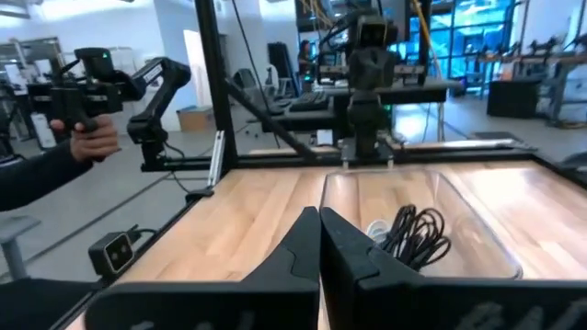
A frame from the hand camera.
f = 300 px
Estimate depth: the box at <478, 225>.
0.452 m, roughly.

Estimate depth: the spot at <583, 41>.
3.765 m, roughly.

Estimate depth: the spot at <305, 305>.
0.035 m, roughly.

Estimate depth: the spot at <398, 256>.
0.342 m, roughly.

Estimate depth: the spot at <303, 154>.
0.773 m, roughly.

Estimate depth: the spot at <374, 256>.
0.068 m, roughly.

